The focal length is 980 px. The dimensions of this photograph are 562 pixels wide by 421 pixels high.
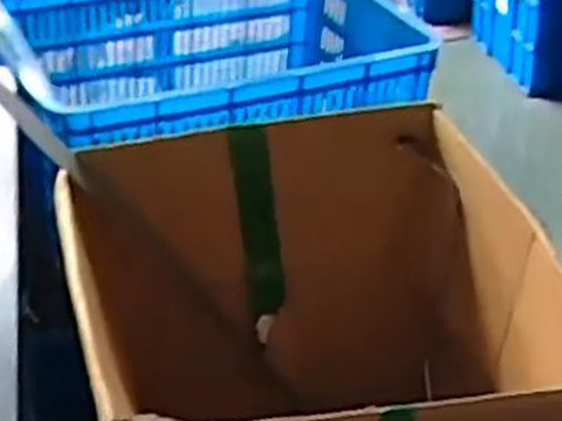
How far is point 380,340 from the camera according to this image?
140.8 cm

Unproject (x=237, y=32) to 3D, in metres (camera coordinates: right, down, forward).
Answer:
(-0.087, -0.358, 1.959)

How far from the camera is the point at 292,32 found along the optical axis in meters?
1.961

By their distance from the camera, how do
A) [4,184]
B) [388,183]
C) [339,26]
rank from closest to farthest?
[4,184] < [388,183] < [339,26]

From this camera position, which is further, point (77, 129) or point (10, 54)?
point (10, 54)

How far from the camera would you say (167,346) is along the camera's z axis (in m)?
1.360

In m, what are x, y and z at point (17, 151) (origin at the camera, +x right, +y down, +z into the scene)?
(-0.317, -0.071, 1.159)

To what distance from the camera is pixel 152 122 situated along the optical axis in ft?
4.340

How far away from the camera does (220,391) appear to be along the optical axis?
1.395 metres

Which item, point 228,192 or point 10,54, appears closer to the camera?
point 228,192

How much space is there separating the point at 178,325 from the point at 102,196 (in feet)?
0.785

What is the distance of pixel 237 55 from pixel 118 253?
779 millimetres

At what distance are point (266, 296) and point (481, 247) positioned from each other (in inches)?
11.93

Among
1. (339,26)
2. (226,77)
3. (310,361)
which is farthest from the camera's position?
(226,77)

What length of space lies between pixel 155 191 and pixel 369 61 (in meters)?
0.379

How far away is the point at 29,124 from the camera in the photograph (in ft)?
3.820

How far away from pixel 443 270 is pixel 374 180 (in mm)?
184

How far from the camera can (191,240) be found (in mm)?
1284

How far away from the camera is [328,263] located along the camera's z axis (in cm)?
134.2

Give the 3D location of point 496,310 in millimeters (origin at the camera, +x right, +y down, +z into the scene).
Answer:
(305, 142, 1394)

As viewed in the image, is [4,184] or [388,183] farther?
[388,183]

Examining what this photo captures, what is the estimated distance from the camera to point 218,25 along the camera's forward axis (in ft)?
6.072

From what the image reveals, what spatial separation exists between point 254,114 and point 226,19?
47.4 cm
